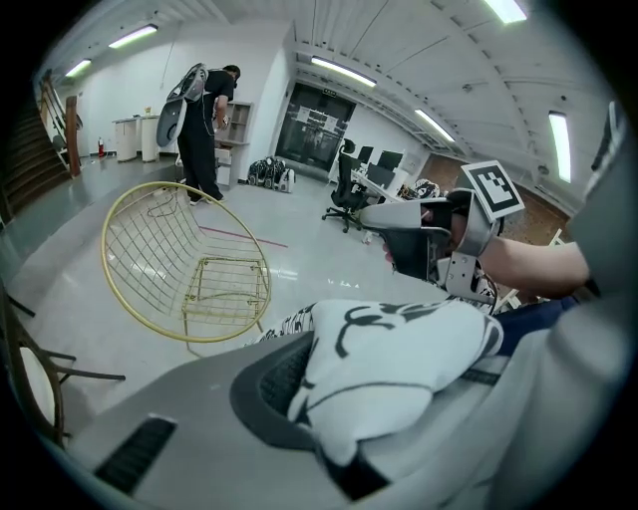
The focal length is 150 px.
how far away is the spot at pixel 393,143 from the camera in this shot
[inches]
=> It's roughly 153.1 in from the lens.
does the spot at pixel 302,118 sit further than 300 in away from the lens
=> No
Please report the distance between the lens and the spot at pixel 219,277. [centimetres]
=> Somewhere near 90.3 cm.
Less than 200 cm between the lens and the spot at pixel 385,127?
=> No
